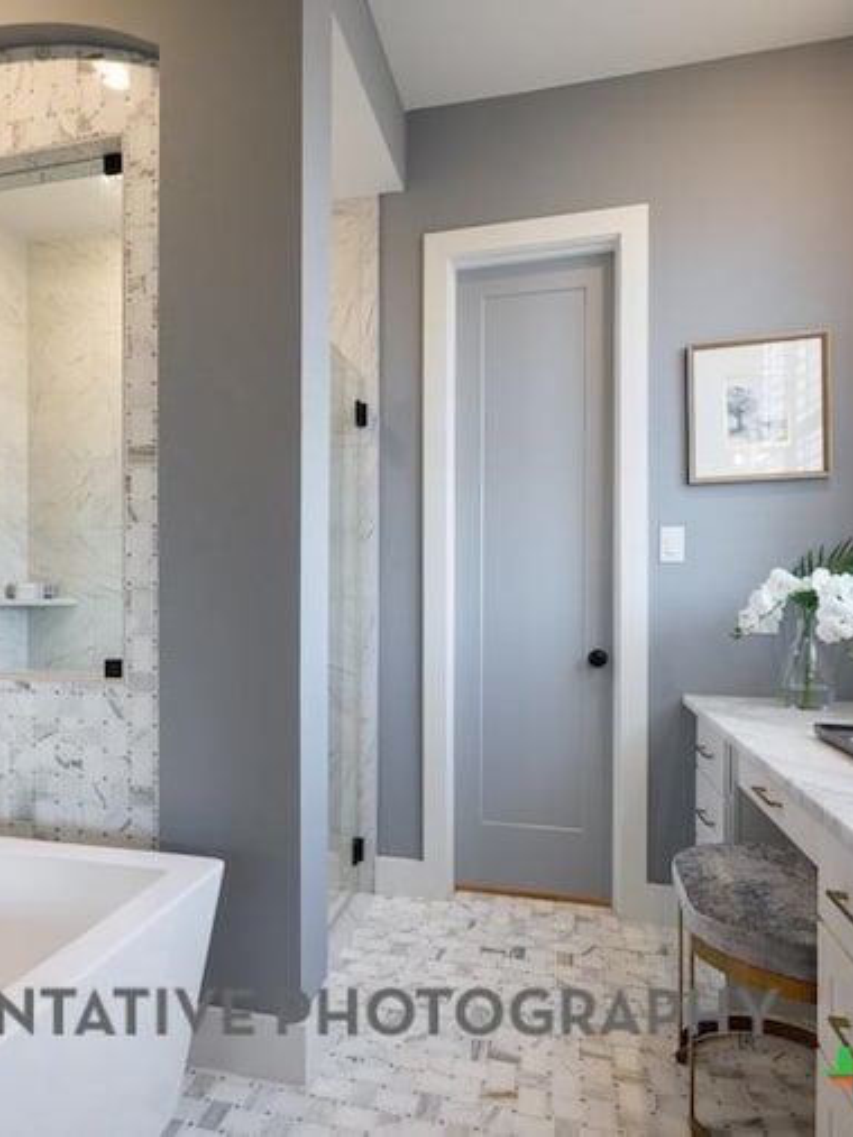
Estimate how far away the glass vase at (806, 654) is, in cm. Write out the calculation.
Endpoints: (804, 610), (804, 709)
True size ≈ 29.4 cm
Apparent size = 709 − 610 = 99 px
Focal length ≈ 700 px
Depth = focal length × true size / apparent size = 700 × 29.4 / 99 = 207.9 cm
